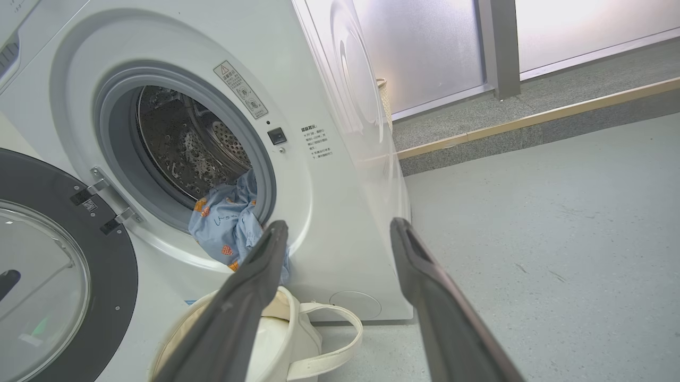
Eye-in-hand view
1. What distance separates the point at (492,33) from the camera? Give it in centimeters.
98.0
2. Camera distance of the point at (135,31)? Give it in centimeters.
32.9
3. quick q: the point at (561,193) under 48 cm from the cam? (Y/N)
N
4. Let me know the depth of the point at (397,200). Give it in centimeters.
63.8
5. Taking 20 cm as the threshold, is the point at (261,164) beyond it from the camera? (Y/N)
Y
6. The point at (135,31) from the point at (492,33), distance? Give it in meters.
1.151
